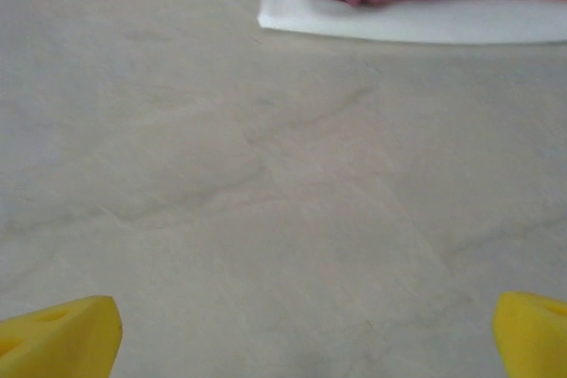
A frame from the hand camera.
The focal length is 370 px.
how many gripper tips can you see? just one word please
two
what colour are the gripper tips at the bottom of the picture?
the gripper tips are bright yellow.
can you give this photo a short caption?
white item at the edge of a marbled surface
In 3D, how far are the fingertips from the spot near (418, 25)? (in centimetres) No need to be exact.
25
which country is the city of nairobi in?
nairobi is in kenya.
